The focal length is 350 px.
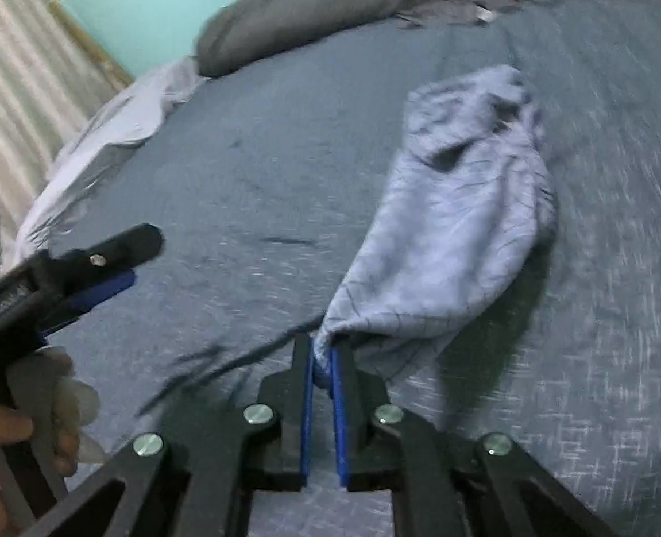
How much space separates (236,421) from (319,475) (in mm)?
148

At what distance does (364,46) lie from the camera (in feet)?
2.202

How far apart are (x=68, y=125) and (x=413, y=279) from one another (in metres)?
1.914

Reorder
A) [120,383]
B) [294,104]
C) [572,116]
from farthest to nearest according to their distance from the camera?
1. [294,104]
2. [120,383]
3. [572,116]

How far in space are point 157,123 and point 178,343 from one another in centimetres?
103.9

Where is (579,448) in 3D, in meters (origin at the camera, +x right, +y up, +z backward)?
(0.132, -0.096, -0.134)

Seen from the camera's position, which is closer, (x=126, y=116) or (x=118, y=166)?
(x=118, y=166)

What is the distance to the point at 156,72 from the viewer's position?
1.382 metres

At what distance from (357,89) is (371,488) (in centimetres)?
57.7

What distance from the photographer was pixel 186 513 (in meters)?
0.050

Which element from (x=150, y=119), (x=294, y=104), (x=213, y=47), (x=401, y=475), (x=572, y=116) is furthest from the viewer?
(x=150, y=119)

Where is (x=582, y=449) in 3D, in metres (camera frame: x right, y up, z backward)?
(0.133, -0.097, -0.133)

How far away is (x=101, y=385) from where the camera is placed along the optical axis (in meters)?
0.353

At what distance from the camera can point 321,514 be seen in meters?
0.174

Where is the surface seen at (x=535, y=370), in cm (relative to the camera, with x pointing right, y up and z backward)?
(12.0, -6.1, -17.6)

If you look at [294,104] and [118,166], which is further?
[118,166]

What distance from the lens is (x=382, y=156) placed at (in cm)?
37.6

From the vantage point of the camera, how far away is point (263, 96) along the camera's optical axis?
74.1cm

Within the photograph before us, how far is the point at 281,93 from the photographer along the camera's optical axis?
69.4 centimetres

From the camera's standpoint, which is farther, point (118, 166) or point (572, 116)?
point (118, 166)

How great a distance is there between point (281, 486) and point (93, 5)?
2.138m

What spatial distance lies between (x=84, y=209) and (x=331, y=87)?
803 mm

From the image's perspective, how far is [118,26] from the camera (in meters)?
1.238
